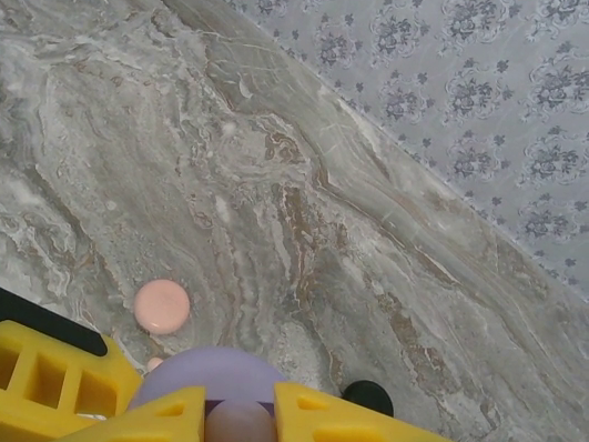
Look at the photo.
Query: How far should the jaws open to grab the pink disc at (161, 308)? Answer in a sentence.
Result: From the image, the width of the pink disc at (161, 308) is estimated at 4.8 cm.
